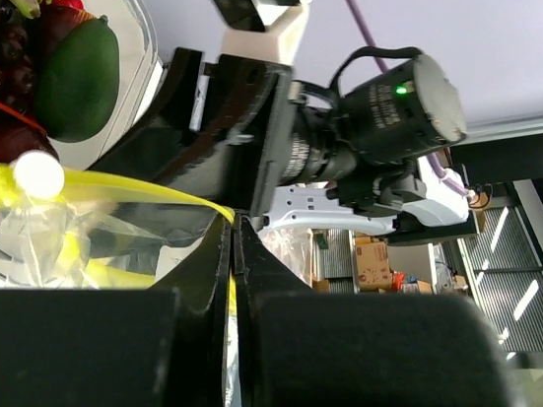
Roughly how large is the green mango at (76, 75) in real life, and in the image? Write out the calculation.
Physical size ≈ 8.5 cm
Edge pixels: (76, 27), (76, 142)
Apparent size = 142 - 27 = 115 px
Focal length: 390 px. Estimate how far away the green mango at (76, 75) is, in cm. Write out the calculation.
Distance from the camera = focal length * physical size / apparent size = 390 * 8.5 / 115 = 28.8 cm
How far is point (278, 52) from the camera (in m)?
0.212
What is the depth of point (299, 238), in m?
0.957
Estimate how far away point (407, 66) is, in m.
0.223
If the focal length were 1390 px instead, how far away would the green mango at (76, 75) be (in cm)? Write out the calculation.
Distance from the camera = focal length * physical size / apparent size = 1390 * 8.5 / 115 = 102.7 cm
